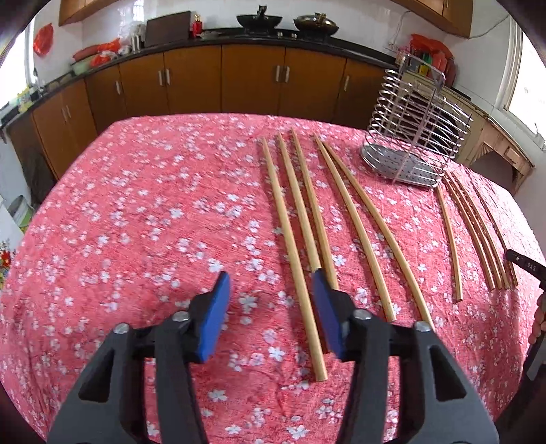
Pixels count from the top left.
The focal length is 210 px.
Query: How far is it from pixel [142, 83] over to pixel [397, 224]? (in cm) Round it.
Result: 151 centimeters
Query: Let me know the depth of pixel [300, 300]. (in cm) Round it.
Result: 13 centimeters
Query: Can you tell how far pixel [166, 72] is from the camera? (in cm) Round it.
Result: 92 centimeters
Query: Is it pixel [258, 226] or pixel [151, 156] that's farther from the camera?
Result: pixel [151, 156]
Query: Between pixel [397, 224] and pixel [221, 364], which is nearer the lens?
Result: pixel [221, 364]
Query: Please tell me the depth of pixel [142, 83] as seen from the camera. (in cm) Round it.
Result: 94 centimeters
Query: Estimate, in the real 3D scene, the distance from pixel [166, 72] to pixel [258, 226]. (in cm) Round it.
Result: 134 centimeters
